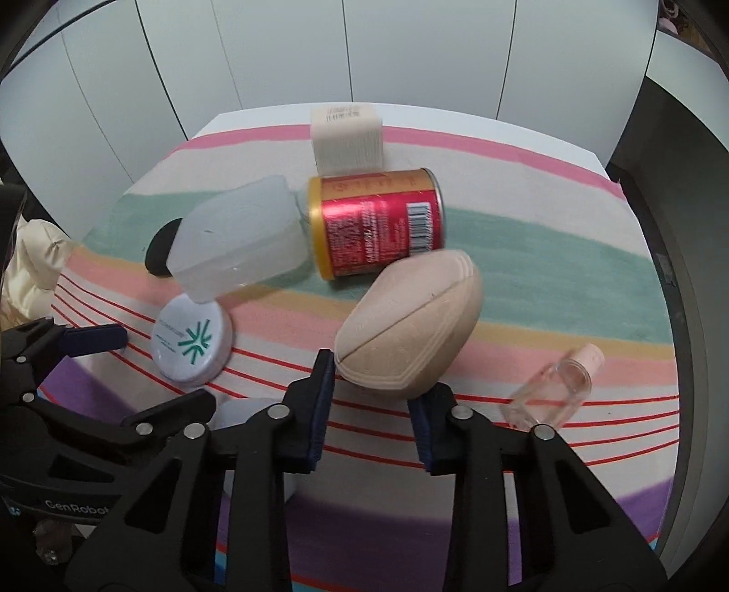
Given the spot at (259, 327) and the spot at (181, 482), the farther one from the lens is the spot at (259, 327).
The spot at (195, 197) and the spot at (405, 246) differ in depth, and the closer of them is the spot at (405, 246).
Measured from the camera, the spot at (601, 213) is 18.4 cm away.
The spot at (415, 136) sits 24.1 cm from the camera.
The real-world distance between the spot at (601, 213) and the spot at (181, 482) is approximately 32.0 cm.
